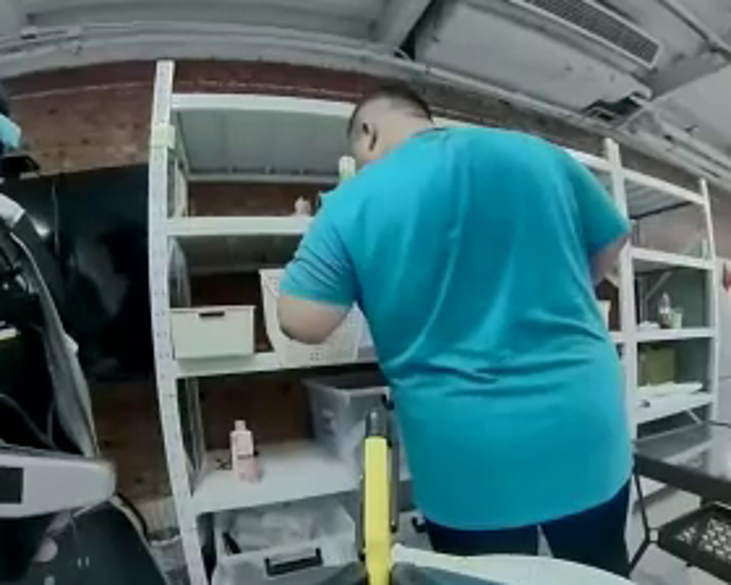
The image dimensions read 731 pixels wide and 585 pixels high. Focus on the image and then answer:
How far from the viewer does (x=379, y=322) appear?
2.296ft

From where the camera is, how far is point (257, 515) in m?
1.29

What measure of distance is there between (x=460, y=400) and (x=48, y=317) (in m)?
0.65

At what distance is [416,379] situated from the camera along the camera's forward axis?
676 millimetres

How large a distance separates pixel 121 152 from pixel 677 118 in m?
3.85

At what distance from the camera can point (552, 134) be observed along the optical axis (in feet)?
8.18

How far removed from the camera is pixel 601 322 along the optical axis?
65.6 centimetres

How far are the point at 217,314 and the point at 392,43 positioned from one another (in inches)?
73.67

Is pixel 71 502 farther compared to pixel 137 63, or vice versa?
pixel 137 63

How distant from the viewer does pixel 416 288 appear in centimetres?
65.7

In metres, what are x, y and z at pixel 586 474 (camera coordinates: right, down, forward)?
(0.388, 0.303, 0.576)

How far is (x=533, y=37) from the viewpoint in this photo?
1856 millimetres

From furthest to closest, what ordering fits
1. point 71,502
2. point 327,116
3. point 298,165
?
point 298,165 → point 327,116 → point 71,502

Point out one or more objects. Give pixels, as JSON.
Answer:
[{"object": "yellow utility knife", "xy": [374, 557]}]

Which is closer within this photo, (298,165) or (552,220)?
(552,220)

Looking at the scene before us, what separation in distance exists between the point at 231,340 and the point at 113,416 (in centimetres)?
93.1

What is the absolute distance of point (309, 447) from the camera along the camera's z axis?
1.56m

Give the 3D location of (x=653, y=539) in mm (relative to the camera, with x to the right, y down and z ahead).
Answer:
(975, 779, 948)
